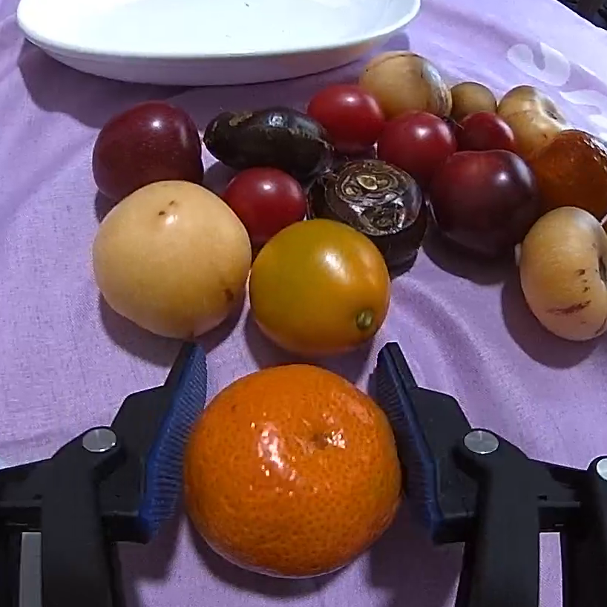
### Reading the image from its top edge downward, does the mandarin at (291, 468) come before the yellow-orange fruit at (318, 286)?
no

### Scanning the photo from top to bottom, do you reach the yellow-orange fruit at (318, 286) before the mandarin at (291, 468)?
yes

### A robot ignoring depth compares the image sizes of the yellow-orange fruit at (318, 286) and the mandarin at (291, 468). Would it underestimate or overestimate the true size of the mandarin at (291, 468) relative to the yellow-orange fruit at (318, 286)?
overestimate

